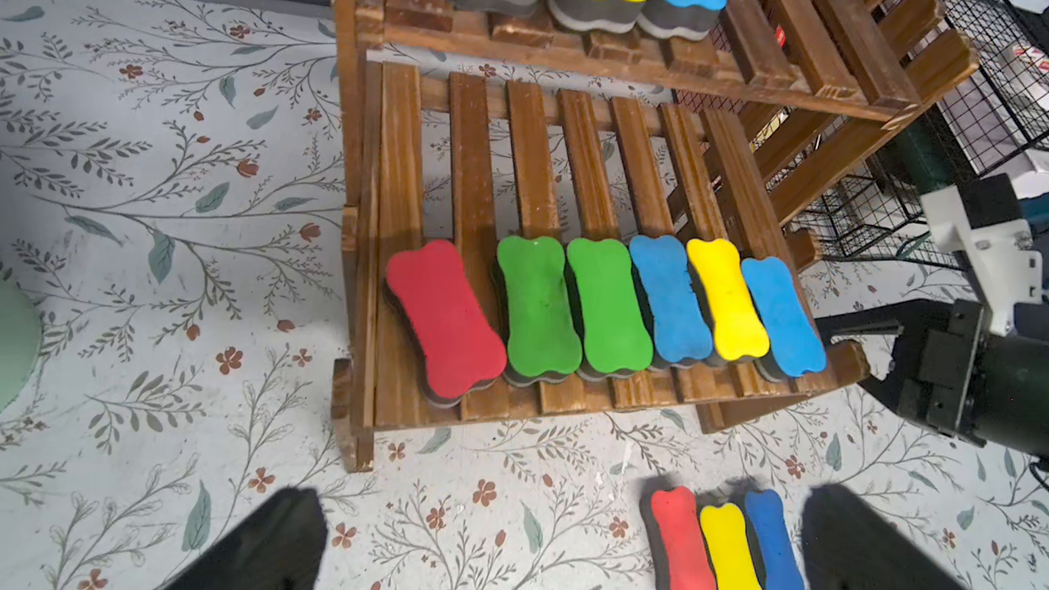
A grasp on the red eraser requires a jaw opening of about 3.3 cm.
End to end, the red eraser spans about 6.7 cm.
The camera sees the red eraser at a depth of 23.9 cm.
